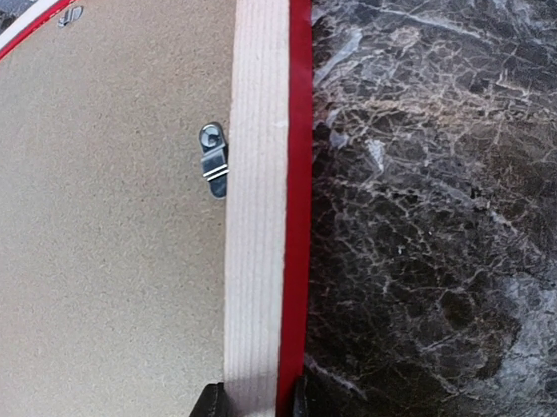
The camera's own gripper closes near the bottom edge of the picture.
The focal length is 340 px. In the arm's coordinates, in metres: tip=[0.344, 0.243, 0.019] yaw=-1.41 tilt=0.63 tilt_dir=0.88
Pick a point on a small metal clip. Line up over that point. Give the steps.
Small metal clip: pixel (212, 137)
Where the gripper would land: (259, 397)
Error right in the image ~ -0.018 m
Error up in the image ~ 0.079 m
Image right, in the arm's axes = (cos(yaw), sin(yaw)) = (cos(-1.41), sin(-1.41)) = (0.160, -0.987)
Image up, in the arm's axes = (-sin(yaw), cos(yaw)) = (0.987, 0.160)
Move = error right * image right + error up * image up = -0.018 * (0.160, -0.987) + 0.079 * (0.987, 0.160) = (0.075, 0.030) m
New position = tip + move = (0.344, 0.243) + (0.075, 0.030) = (0.419, 0.273) m
Length of the move = sqrt(0.075**2 + 0.030**2) = 0.081 m
Lined up before the move (within 0.02 m)? 0.081 >= 0.02, so no
